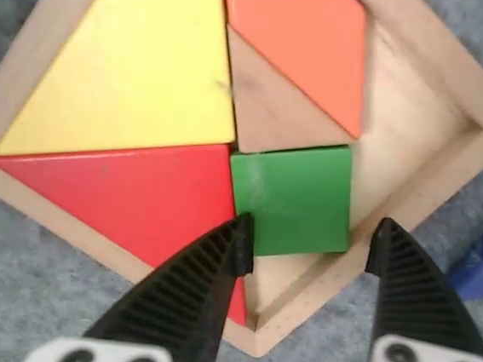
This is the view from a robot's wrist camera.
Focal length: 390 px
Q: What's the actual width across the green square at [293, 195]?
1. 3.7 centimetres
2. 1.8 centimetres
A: 1.
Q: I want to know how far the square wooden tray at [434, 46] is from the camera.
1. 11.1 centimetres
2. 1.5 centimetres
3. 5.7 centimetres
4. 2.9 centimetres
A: 1.
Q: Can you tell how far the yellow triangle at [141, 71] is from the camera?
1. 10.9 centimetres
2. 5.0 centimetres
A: 1.
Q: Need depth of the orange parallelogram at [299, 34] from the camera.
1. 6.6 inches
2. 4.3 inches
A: 2.
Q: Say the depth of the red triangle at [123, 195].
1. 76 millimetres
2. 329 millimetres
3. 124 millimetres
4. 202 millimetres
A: 3.
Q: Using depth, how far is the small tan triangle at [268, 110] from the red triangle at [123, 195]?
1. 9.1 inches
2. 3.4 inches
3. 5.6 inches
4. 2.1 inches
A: 4.
